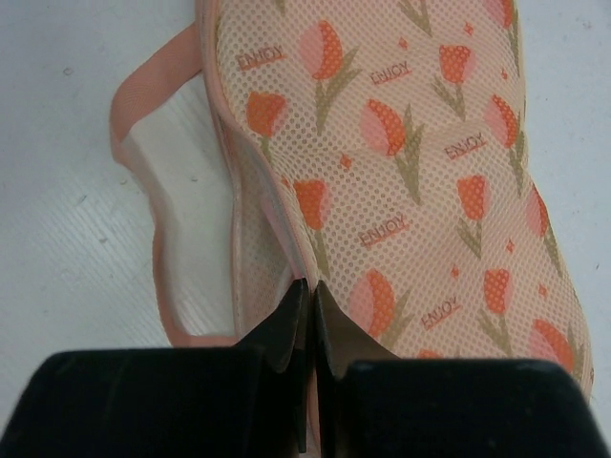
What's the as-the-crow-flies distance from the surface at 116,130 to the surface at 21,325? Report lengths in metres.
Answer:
roughly 0.109 meters
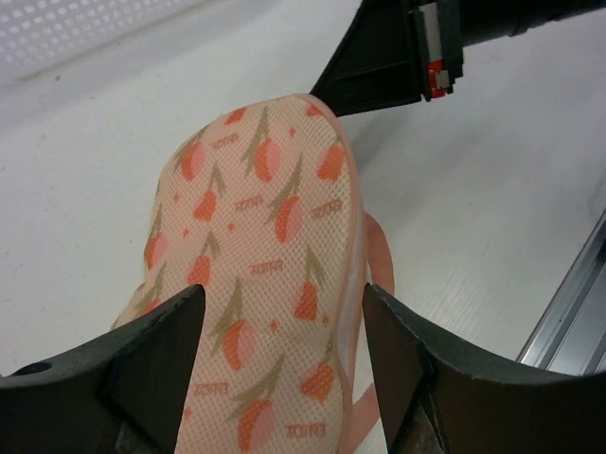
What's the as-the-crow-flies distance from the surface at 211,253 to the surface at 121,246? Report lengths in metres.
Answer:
roughly 0.120 meters
